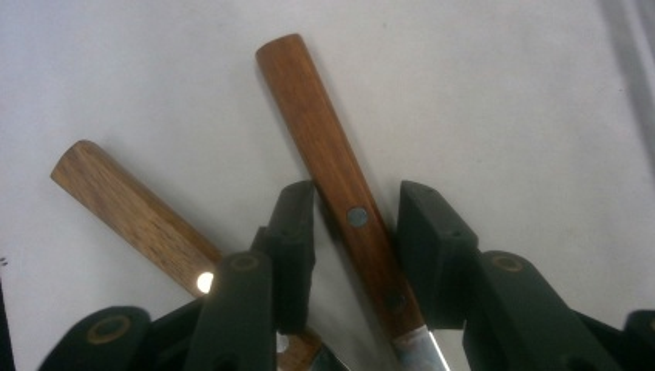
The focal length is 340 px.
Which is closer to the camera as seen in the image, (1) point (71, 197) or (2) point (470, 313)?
(2) point (470, 313)

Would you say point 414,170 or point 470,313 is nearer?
point 470,313

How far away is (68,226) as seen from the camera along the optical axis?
0.112 meters

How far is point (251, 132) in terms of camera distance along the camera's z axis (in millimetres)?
113

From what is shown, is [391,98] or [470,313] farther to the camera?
[391,98]

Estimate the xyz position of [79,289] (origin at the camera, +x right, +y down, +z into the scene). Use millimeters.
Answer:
(-83, 35, 111)

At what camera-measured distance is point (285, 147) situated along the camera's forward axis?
113mm

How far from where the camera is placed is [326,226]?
0.348ft

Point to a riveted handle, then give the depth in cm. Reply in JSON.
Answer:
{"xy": [317, 130], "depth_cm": 9.0}

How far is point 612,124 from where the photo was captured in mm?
112

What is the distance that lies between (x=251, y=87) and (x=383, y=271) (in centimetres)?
7.4

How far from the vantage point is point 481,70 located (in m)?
0.113

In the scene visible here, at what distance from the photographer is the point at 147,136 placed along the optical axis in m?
0.114

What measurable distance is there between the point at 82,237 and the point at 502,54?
15.5 centimetres

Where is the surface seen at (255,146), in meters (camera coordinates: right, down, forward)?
(-0.024, -0.013, 0.113)

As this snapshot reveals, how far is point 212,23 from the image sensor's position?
0.115 metres

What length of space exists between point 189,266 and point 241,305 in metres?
0.054

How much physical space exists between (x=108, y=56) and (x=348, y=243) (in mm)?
104
